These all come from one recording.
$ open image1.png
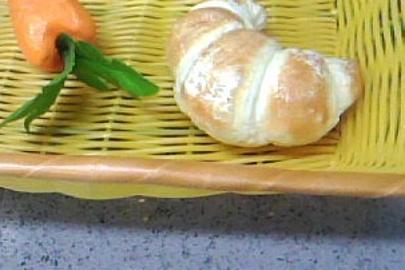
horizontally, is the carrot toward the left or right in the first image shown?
left
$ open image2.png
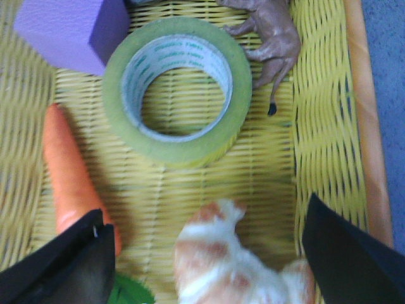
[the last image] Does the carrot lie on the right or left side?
left
